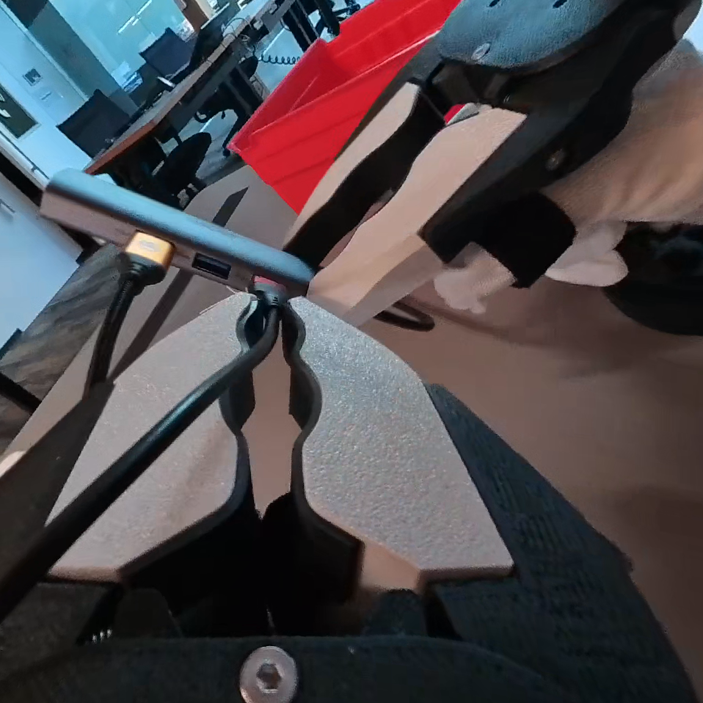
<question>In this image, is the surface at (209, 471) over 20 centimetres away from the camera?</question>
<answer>no</answer>
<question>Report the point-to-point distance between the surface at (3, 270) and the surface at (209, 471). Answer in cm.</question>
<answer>about 516 centimetres</answer>
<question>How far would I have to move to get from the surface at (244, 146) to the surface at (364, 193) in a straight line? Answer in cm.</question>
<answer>about 31 centimetres</answer>
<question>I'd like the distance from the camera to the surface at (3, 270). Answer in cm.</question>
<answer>about 405 centimetres</answer>
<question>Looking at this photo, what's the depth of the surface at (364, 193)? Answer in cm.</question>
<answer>about 19 centimetres</answer>
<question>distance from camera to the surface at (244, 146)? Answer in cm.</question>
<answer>about 45 centimetres</answer>
